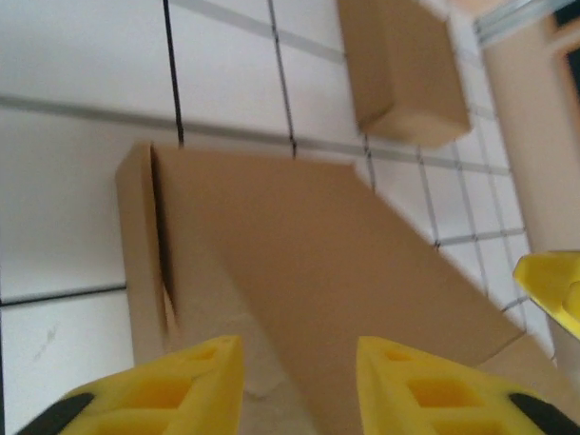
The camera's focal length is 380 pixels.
(1) please estimate depth for pixel (227, 348)
Solution: about 8.1 cm
(2) Find the distance between the box near (304, 233) and the camera.
Solution: about 18.0 cm
(3) whether pixel (171, 271) is farther from the viewer than pixel (316, 91)
Write 1 for yes and 0 for no.
Solution: 0
(4) Determine the additional camera distance of pixel (321, 130) over pixel (60, 298).
Solution: about 15.5 cm
